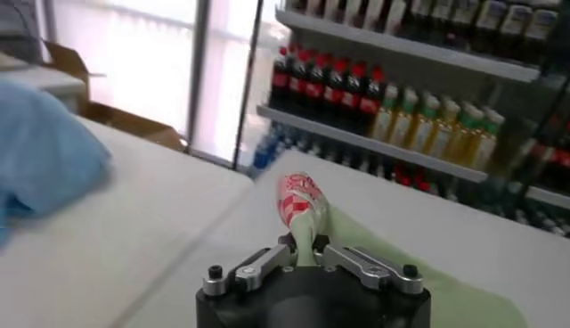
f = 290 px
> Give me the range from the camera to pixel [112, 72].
2.05 m
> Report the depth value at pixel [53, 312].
0.24 m
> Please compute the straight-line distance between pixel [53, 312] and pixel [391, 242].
0.40 m
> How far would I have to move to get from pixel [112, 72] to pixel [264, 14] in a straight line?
1.25 m
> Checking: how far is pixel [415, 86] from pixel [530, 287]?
1.07 m
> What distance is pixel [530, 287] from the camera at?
0.40 m
